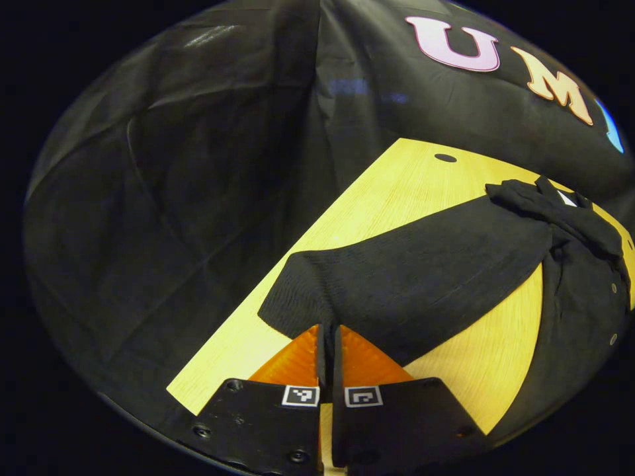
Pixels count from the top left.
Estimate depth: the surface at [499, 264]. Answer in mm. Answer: 145
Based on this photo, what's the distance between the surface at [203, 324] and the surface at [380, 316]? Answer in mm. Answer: 435
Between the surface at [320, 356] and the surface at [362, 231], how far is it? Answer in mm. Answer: 155
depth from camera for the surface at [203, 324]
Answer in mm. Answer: 394
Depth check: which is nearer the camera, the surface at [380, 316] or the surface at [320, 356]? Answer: surface at [320, 356]
